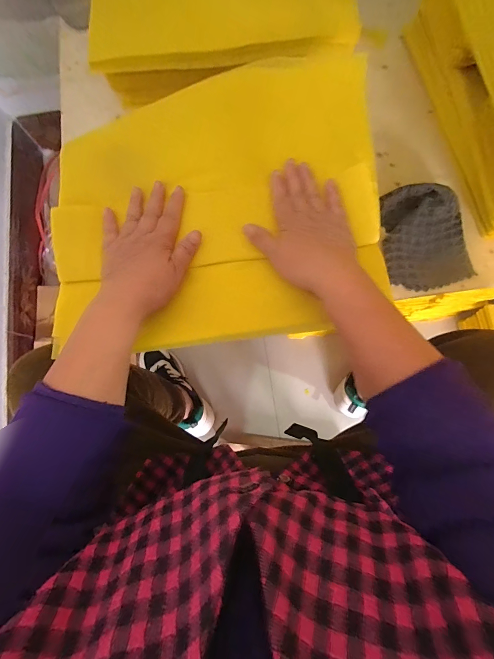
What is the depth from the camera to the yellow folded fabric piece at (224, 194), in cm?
36.2
